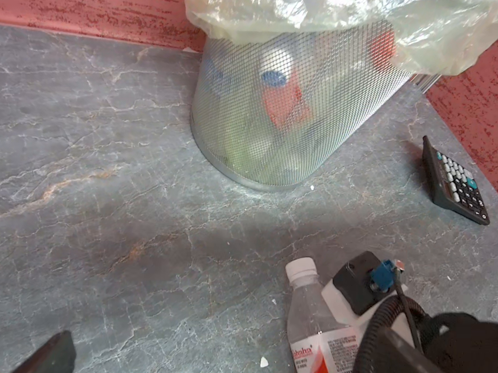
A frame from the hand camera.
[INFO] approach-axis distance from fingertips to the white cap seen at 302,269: 20.9 centimetres.
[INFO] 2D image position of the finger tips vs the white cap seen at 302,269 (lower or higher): Lower.
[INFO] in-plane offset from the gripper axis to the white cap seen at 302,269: 9.6 centimetres to the right / 16.4 centimetres down.
